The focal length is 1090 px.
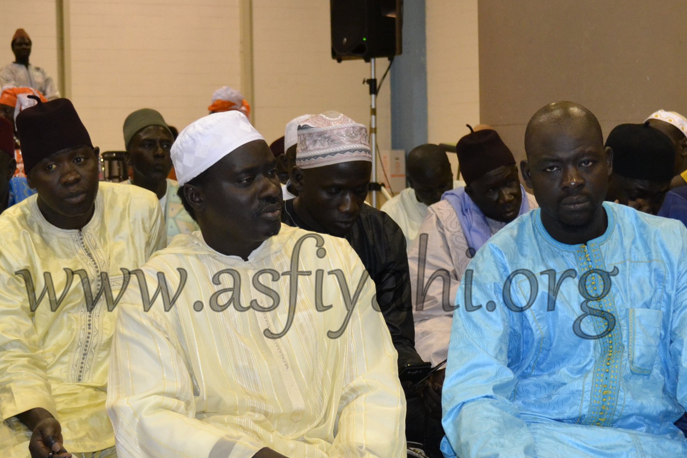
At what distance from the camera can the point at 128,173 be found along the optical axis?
29.4 ft

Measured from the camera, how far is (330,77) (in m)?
14.1

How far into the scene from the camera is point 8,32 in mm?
12656

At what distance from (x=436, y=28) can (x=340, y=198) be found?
1050cm

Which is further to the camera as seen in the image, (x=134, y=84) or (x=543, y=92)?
(x=134, y=84)

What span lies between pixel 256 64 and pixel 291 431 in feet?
36.4

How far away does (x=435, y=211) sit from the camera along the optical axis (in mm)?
4658

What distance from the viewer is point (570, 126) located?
2.95m

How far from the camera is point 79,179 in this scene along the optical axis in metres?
3.71

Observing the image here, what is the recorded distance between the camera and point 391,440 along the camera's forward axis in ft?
9.21

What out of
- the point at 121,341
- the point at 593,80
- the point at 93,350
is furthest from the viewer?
the point at 593,80

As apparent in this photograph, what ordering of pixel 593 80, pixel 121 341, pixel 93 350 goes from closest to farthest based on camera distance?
pixel 121 341, pixel 93 350, pixel 593 80

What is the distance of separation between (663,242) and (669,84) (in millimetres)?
2288

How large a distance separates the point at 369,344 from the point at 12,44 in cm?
997

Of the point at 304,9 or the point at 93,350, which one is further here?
the point at 304,9

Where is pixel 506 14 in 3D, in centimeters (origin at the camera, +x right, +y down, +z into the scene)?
(83, -110, 554)

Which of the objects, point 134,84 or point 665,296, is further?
point 134,84

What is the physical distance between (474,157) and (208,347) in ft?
6.70

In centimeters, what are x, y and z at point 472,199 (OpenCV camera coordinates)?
(56, -13, 472)

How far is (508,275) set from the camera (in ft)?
9.97

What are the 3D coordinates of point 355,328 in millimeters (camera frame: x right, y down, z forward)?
(32, 272, 2995)

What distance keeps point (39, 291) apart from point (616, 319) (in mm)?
1876

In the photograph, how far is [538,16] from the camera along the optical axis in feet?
17.7
